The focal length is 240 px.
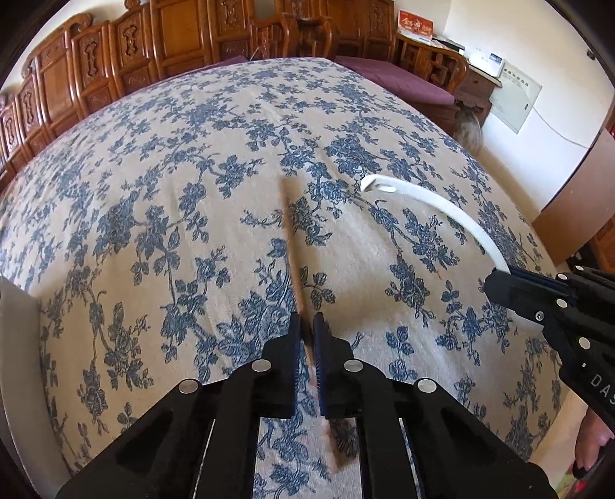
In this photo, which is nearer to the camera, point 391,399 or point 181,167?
point 391,399

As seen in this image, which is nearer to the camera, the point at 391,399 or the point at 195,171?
the point at 391,399

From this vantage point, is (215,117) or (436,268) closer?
(436,268)

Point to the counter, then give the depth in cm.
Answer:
[192, 200], 17.0 cm

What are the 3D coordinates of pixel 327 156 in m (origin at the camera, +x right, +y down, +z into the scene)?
(0.019, -0.099, 0.206)

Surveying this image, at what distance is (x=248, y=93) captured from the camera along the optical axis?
0.28 m

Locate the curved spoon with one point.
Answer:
(434,204)

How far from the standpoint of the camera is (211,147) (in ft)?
0.68

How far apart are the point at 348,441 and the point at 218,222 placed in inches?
6.44

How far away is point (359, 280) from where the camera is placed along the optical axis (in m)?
0.14

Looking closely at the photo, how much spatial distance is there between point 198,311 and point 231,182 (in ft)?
0.36

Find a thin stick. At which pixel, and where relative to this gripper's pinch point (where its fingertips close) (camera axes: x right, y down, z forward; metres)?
(290, 238), offset (-0.011, -0.050, 0.027)

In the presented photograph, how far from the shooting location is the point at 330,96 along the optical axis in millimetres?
288

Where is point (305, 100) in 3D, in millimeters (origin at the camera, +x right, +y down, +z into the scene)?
(-2, -223, 273)

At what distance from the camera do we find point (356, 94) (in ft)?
1.00

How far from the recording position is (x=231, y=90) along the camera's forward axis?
0.956ft

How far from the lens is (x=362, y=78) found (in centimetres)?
36.4

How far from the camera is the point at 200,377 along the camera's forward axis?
10.9cm

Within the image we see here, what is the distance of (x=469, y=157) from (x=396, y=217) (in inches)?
7.98

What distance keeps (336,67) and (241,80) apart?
225 millimetres
